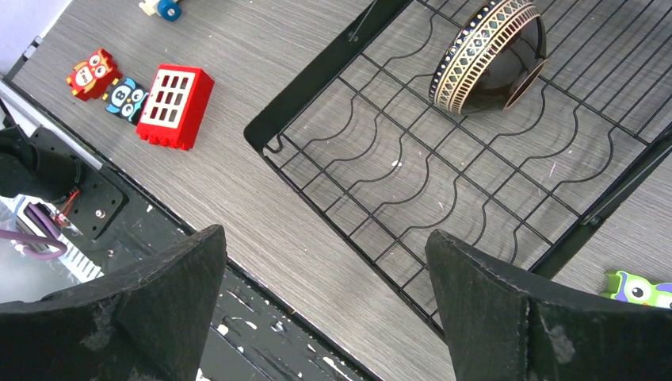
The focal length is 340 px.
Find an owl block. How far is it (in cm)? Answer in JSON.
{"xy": [124, 97], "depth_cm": 45.4}
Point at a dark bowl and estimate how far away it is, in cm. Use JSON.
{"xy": [493, 61], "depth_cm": 26.7}
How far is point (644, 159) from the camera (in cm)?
28.6
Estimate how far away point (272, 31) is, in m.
0.448
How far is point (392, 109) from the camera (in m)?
0.384
